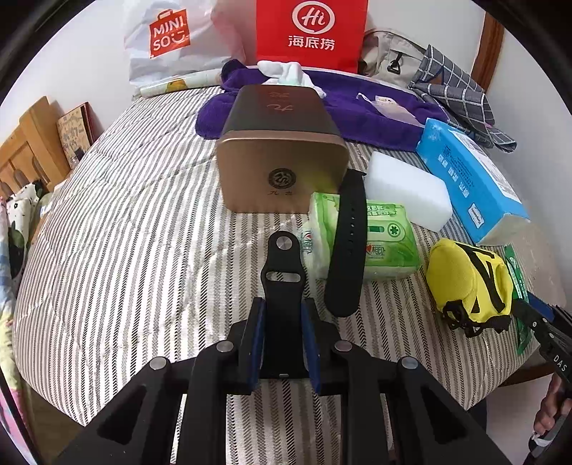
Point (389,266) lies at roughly 4.9 inches from the camera.
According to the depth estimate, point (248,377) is 2.5 inches from the camera.
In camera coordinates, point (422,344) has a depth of 4.6 inches.
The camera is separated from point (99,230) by 5.8 inches.
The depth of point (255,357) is 2.9 inches.
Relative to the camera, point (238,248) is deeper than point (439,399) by 4.1 inches.
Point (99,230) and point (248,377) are 7.2 inches apart.
